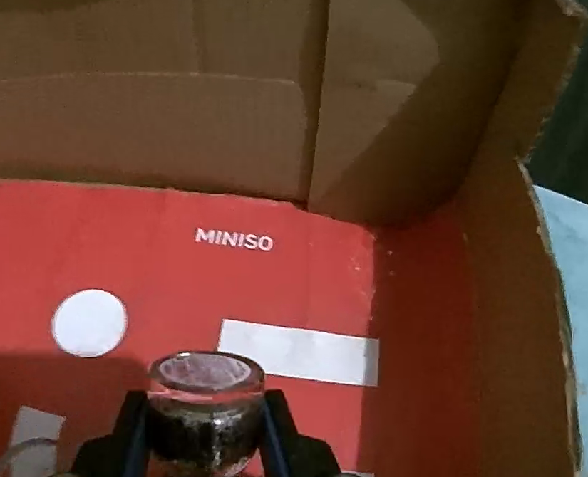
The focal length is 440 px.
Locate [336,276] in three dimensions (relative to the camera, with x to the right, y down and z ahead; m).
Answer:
(0.019, 0.016, 0.191)

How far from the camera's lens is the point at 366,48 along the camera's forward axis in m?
0.143

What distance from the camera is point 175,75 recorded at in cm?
16.0

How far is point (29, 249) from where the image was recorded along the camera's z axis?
183 mm

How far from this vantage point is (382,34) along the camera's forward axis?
0.138 meters

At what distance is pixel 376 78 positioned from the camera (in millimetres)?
152

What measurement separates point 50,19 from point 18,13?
0.051 ft

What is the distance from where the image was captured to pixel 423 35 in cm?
13.6

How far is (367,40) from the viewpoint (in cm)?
14.1

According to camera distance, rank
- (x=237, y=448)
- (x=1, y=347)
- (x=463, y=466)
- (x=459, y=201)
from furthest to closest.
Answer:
1. (x=459, y=201)
2. (x=1, y=347)
3. (x=463, y=466)
4. (x=237, y=448)

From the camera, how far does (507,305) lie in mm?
129

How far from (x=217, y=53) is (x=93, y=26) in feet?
0.164

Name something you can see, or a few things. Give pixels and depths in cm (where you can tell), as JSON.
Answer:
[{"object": "white round sticker", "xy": [89, 322], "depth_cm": 16.4}, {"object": "small glass goblet", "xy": [205, 418]}, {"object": "white strip", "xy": [301, 358], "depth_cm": 16.7}]

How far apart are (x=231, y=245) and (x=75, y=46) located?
111 mm

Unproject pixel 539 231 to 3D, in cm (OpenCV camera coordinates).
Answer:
(7.5, -0.4, 11.7)

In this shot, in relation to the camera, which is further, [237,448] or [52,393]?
[52,393]

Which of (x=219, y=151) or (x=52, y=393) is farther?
(x=219, y=151)

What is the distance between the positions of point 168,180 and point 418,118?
0.390 ft
